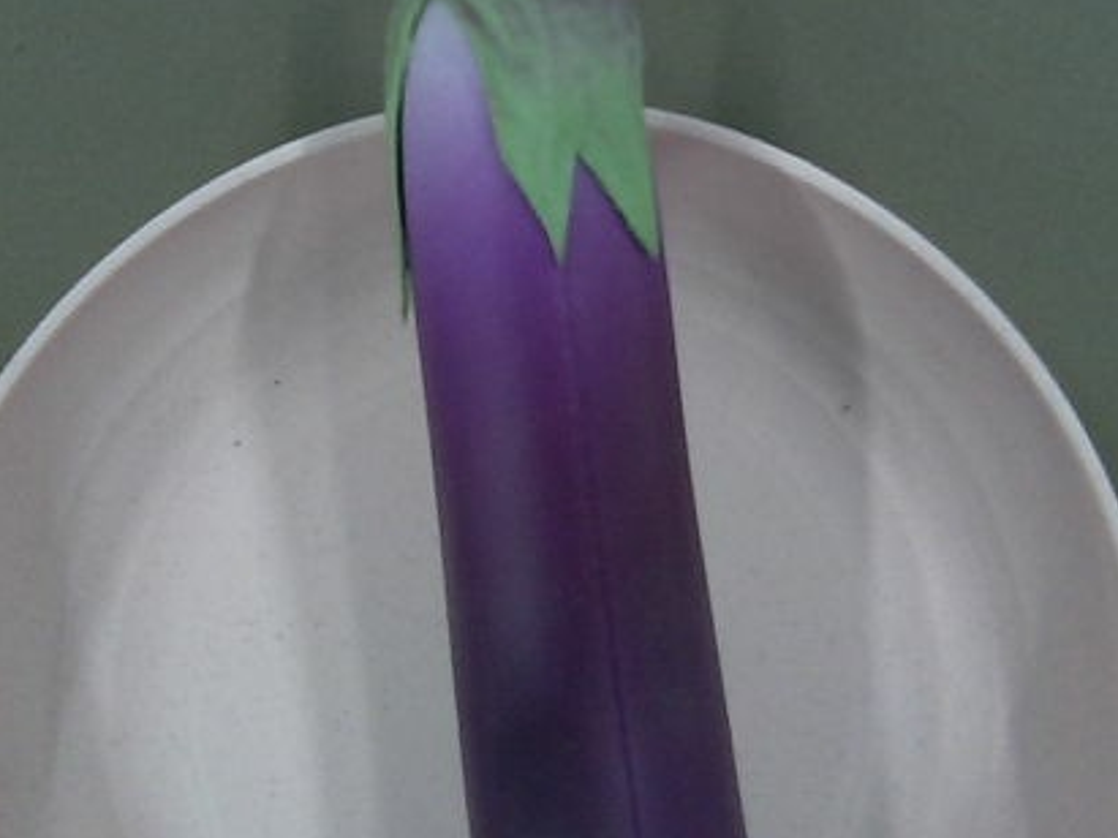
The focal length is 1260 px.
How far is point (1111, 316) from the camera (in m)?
0.219
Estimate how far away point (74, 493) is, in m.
0.205
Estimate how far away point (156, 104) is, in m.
0.228
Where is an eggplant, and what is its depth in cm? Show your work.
Position in the image: (591, 706)
Edges: (424, 387), (675, 352)
Apparent span = √((675 - 424)² + (387 - 352)²) = 253 px
Actual span ≈ 3.3 cm
Distance from the camera = focal length · actual span / apparent span = 1260 · 3.3 / 253 = 16.4 cm
